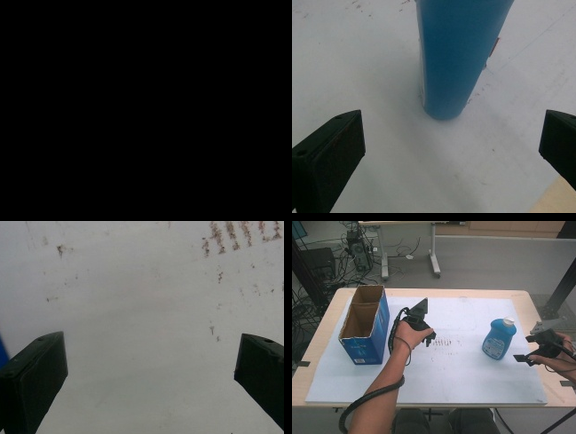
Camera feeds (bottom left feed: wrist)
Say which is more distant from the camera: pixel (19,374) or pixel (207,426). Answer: Looking at pixel (19,374) and pixel (207,426), the one further back is pixel (207,426).
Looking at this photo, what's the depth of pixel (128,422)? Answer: Relative to the camera, pixel (128,422) sits at a depth of 19.6 cm.
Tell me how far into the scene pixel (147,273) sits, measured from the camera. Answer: The camera sees pixel (147,273) at a depth of 16.6 cm.
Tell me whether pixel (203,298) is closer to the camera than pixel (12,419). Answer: no
